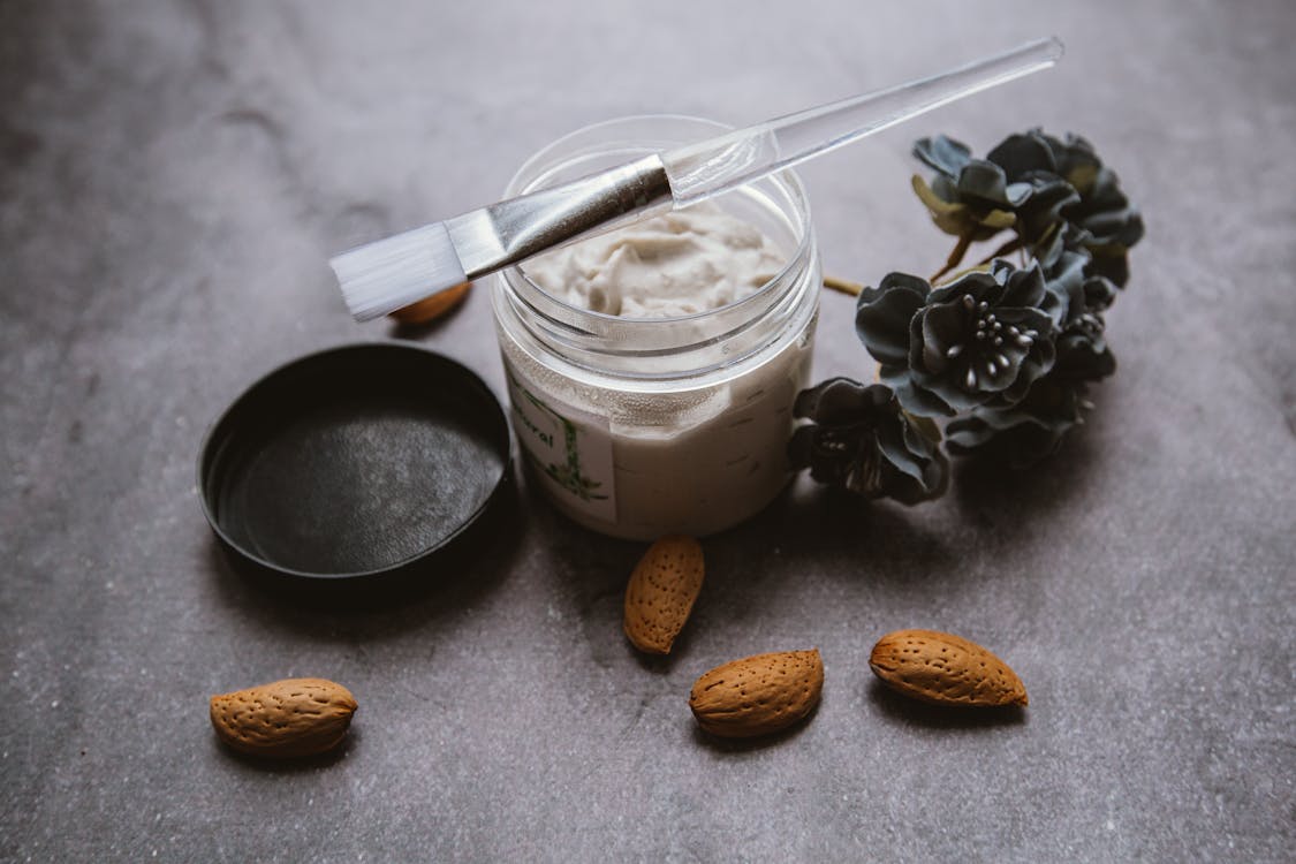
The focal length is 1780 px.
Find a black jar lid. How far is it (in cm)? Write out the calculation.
Pixel: (356, 469)
Edges: (204, 506), (507, 433)
Apparent size = √((507 − 204)² + (506 − 433)²) = 312 px
Actual size ≈ 7.0 cm
Depth = focal length × actual size / apparent size = 1780 × 7.0 / 312 = 39.9 cm
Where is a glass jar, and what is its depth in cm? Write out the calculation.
Pixel: (662, 372)
Edges: (646, 539), (682, 120)
Apparent size = √((682 − 646)² + (539 − 120)²) = 421 px
Actual size ≈ 8.7 cm
Depth = focal length × actual size / apparent size = 1780 × 8.7 / 421 = 36.8 cm
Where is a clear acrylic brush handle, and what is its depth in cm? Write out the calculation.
Pixel: (836, 123)
Edges: (673, 181), (1061, 45)
Apparent size = √((1061 − 673)² + (181 − 45)²) = 411 px
Actual size ≈ 8.3 cm
Depth = focal length × actual size / apparent size = 1780 × 8.3 / 411 = 35.9 cm
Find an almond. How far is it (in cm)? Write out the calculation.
Pixel: (944, 669)
Edges: (873, 652), (1025, 690)
Apparent size = √((1025 − 873)² + (690 − 652)²) = 157 px
Actual size ≈ 3.2 cm
Depth = focal length × actual size / apparent size = 1780 × 3.2 / 157 = 36.3 cm
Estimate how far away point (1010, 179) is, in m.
0.393
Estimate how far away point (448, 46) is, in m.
0.507
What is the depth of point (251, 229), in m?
0.459
